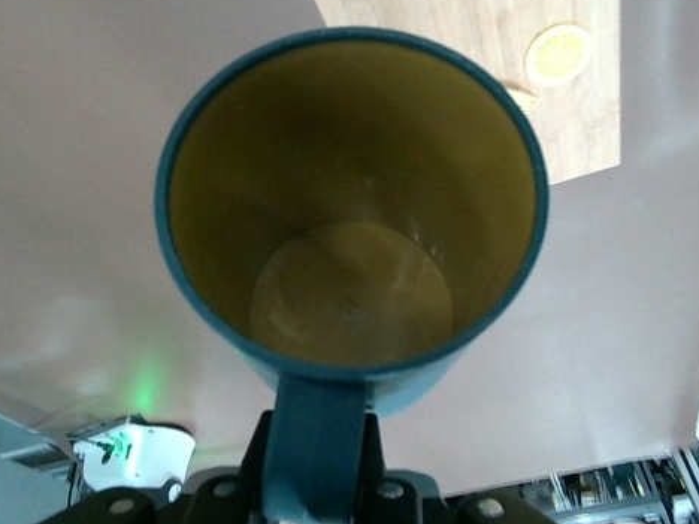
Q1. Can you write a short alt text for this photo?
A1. A blue mug with a yellowish inside is seen from above, over a pale surface with a wooden board and a lemon slice.

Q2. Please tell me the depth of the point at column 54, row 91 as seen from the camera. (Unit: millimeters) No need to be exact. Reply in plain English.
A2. The point at column 54, row 91 sits 521 mm from the camera.

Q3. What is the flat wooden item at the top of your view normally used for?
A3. Cutting or serving food

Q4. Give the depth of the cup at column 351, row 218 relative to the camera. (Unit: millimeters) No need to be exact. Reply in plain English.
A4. The cup at column 351, row 218 appears at a camera distance of 205 mm.

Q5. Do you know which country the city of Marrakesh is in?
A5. Morocco

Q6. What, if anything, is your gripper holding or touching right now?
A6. It appears to be holding the mug by its handle.

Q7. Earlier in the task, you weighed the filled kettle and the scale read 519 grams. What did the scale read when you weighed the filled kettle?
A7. 519 grams

